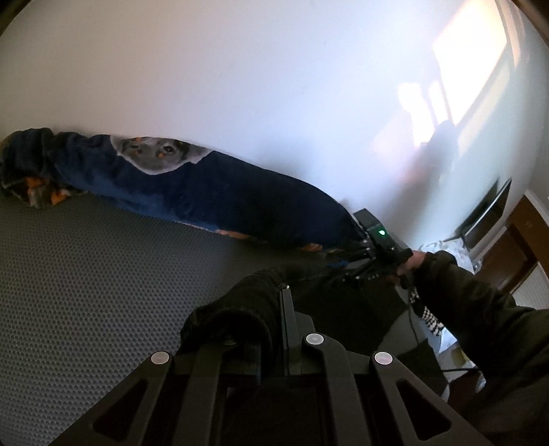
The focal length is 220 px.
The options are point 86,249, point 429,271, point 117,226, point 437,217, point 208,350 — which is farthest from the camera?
point 437,217

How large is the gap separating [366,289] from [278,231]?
306mm

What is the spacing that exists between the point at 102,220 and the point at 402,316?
0.76 metres

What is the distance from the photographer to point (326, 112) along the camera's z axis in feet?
1.22

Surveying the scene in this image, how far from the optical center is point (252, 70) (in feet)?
0.94

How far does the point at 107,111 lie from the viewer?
235 millimetres

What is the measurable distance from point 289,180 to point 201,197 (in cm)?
17.2

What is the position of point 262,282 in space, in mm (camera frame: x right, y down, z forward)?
(-7, 34, 124)

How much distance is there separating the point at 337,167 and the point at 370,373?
1.505 feet

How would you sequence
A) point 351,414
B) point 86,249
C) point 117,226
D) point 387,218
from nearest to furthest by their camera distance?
point 351,414, point 86,249, point 117,226, point 387,218

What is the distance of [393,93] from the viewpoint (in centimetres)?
36.8

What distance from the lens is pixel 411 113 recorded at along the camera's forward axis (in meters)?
0.41

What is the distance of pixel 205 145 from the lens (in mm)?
341

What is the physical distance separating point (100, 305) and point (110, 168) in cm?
16.1

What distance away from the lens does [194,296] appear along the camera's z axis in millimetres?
253

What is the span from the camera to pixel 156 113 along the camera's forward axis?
0.28m

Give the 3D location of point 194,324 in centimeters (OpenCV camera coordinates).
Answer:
(-3.4, 4.3, 8.4)

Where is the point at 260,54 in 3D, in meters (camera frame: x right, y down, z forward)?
(-0.020, -0.255, 0.269)

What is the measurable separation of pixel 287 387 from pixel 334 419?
25 millimetres

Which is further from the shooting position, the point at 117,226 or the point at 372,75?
the point at 372,75

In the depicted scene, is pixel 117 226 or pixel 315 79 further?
pixel 315 79

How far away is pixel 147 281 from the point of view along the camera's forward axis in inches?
8.95

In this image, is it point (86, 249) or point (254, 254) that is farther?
point (254, 254)
